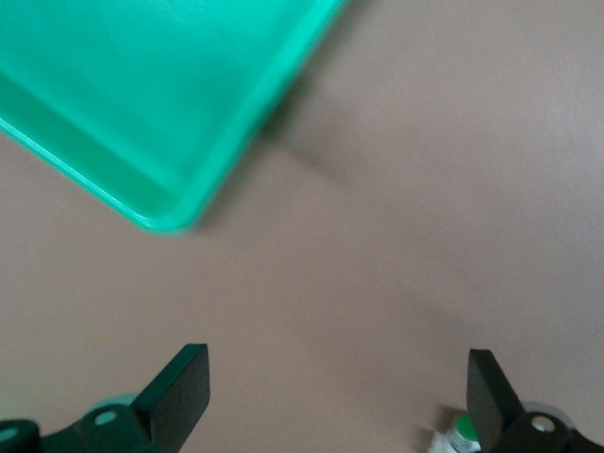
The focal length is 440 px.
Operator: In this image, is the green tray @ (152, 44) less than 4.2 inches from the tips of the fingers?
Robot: No.
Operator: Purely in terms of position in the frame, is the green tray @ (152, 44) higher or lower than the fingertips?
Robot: Higher.
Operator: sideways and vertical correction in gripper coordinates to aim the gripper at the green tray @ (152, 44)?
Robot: Left by 4.7 inches, up by 6.0 inches.
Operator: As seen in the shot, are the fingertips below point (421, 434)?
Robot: No.
